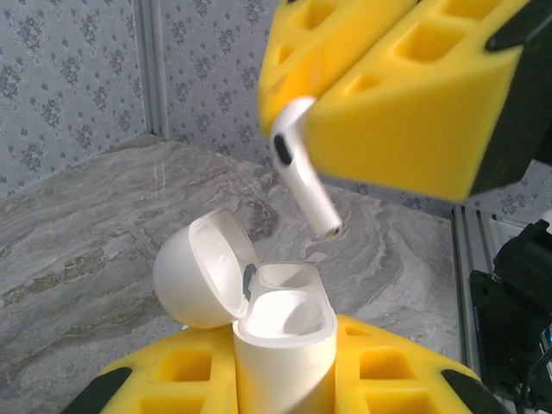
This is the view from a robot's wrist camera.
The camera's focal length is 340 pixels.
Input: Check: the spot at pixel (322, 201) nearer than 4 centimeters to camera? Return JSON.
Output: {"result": false}
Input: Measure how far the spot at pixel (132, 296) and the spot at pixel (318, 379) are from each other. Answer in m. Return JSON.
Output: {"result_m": 0.396}
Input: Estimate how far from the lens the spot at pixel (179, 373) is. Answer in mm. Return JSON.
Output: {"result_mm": 74}
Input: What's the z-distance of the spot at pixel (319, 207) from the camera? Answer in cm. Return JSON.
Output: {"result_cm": 6.4}
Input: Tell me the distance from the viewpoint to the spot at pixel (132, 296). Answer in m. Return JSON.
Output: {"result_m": 0.409}
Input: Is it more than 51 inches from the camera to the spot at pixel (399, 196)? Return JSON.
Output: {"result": false}
